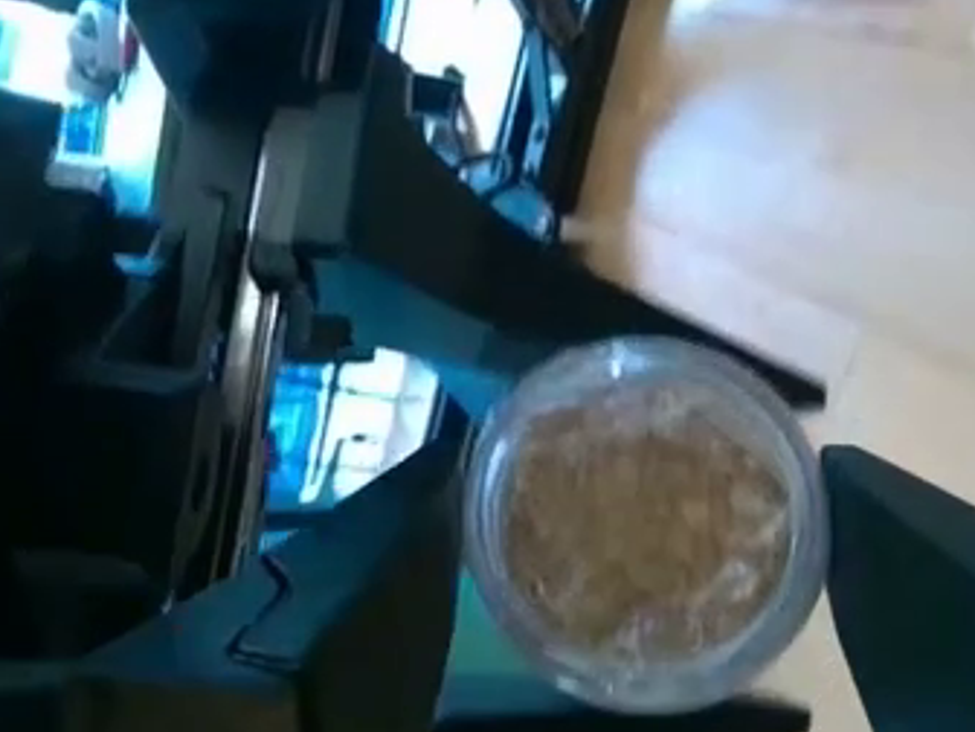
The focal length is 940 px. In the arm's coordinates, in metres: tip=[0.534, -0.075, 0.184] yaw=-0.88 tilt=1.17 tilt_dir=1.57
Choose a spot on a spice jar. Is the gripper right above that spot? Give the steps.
Spice jar: pixel (648, 512)
Where the gripper would land: (637, 483)
Error right in the picture ≈ 0.007 m
Error up in the picture ≈ -0.004 m
Picture right, in the arm's axes = (cos(yaw), sin(yaw)) = (cos(-0.88), sin(-0.88)) = (0.637, -0.771)
Picture up, in the arm's axes = (-sin(yaw), cos(yaw)) = (0.771, 0.637)
Move = error right × picture right + error up × picture up = 0.007 × (0.637, -0.771) + (-0.004) × (0.771, 0.637) = (0.001, -0.008) m
New position = tip + move = (0.534, -0.075) + (0.001, -0.008) = (0.535, -0.083) m
Length of the move = √(0.001² + (-0.008)²) = 0.008 m
Lined up (within 0.02 m)? 0.008 < 0.02, so yes
